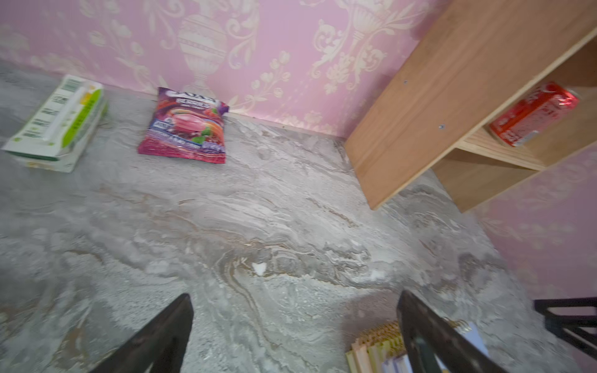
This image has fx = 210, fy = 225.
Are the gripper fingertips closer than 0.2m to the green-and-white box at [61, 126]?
no
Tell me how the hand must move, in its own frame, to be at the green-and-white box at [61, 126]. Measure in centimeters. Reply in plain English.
In the gripper's own frame, the offset from the fingertips to the green-and-white box at [61, 126] is 29.0cm to the left, 3.1cm up and 19.7cm forward.
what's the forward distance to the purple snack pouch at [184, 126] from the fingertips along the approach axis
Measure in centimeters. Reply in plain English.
To be level with the purple snack pouch at [184, 126], the gripper must still advance 29.1cm.
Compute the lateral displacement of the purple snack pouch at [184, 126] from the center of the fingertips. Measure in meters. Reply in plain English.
Seen from the wrist camera, the purple snack pouch at [184, 126] is offset from the fingertips by 0.188m to the left.
